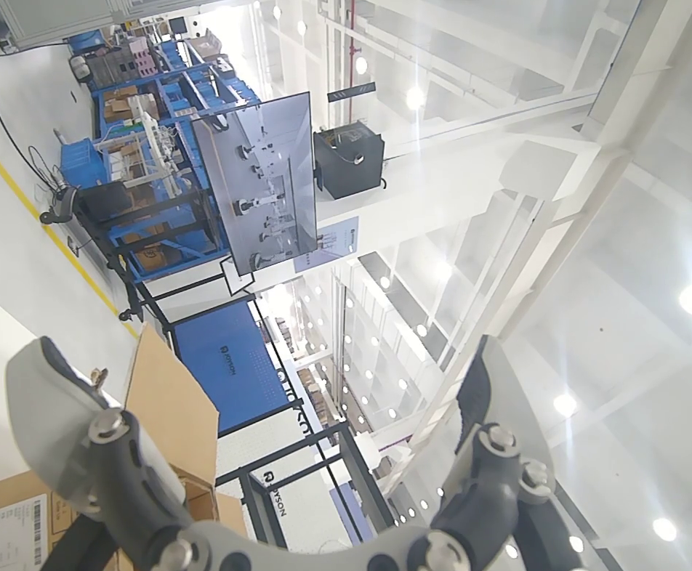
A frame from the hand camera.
**Question:** How far back from the lens is point (301, 545)?
**Answer:** 2.51 m

**Question:** Which is the far one, point (32, 229) or point (83, 130)?
**Answer:** Point (83, 130)

**Question:** How far away from the viewer does point (103, 261) sit?
**Answer:** 2.64 m

